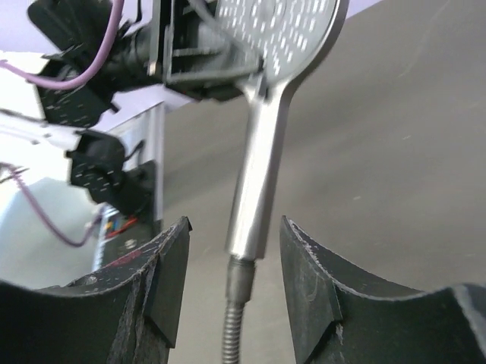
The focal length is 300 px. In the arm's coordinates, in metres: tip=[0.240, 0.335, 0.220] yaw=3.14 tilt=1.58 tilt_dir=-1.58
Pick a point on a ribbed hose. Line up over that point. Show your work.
Ribbed hose: pixel (233, 315)
Spot straight below the gripper: (319, 330)
Offset right in the image ≈ -0.040 m
Offset up in the image ≈ -0.015 m, ignoring height (the point only appears above the landing spot because of the viewpoint)
Image right, in the arm's axes = (cos(yaw), sin(yaw)) = (cos(3.14), sin(3.14)) = (-1.000, 0.002)
Image up, in the arm's axes = (-sin(yaw), cos(yaw)) = (-0.002, -1.000)
Move = offset right × image right + offset up × image up = -0.040 × (-1.000, 0.002) + (-0.015) × (-0.002, -1.000) = (0.040, 0.015) m
Goal = tip + move = (0.240, 0.335) + (0.040, 0.015) = (0.280, 0.350) m
Length of the move = √(0.040² + 0.015²) = 0.043 m
Lined up before the move (within 0.02 m)? 0.043 ≥ 0.02, so no
